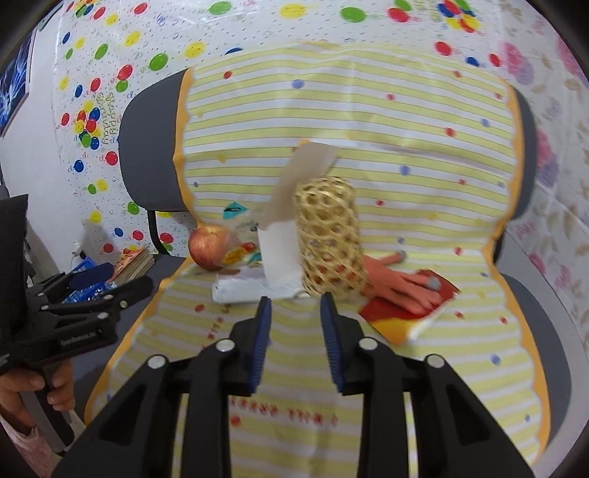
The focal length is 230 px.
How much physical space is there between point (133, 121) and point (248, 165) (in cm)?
30.2

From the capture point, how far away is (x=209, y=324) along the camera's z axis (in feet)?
0.860

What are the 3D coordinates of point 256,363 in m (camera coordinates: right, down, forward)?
(-0.013, 0.041, 0.073)

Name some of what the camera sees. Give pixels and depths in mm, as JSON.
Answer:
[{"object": "basket", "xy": [330, 239], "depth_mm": 234}, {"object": "apple", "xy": [208, 248], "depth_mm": 333}]

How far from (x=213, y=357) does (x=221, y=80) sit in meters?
0.365

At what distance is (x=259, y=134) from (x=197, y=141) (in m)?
0.110

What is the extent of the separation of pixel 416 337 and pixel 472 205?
229mm

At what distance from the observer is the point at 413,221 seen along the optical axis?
1.046 ft

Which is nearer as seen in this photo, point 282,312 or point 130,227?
point 282,312

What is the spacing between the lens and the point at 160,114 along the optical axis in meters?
0.307

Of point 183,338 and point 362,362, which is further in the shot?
point 183,338

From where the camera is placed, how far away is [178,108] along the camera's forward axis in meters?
0.297

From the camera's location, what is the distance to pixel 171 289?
322mm

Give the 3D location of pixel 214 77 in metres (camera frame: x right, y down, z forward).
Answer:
(-0.125, -0.269, 0.267)

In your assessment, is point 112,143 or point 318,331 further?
point 112,143

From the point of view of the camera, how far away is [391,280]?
27.7 cm

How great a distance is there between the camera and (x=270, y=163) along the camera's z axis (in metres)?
0.293

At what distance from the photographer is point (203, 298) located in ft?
1.004
